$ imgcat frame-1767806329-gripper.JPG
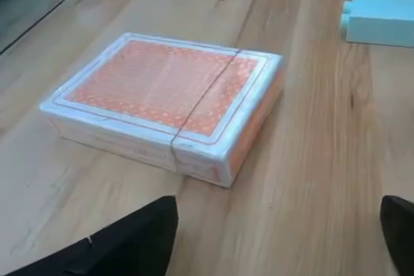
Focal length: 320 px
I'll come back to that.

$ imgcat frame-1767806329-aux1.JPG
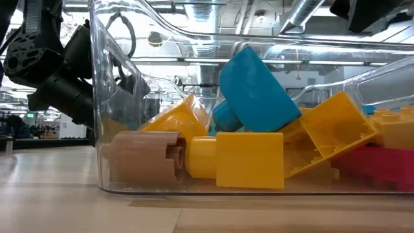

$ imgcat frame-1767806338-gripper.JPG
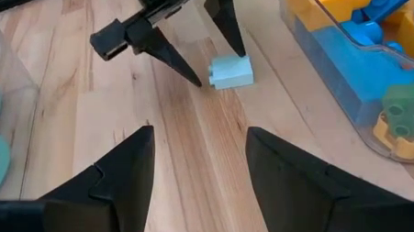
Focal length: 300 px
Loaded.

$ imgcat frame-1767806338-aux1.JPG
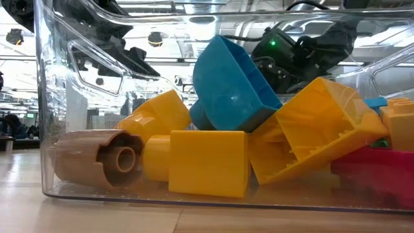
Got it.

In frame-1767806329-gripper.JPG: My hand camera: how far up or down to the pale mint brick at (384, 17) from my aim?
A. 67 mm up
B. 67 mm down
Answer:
A.
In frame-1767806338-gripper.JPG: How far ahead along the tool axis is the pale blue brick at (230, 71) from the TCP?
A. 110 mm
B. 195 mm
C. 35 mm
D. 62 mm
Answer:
B.
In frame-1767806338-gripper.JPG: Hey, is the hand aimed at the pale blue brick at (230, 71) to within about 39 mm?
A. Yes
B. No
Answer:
B.
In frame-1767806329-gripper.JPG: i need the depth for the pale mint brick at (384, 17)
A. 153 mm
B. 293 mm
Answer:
A.
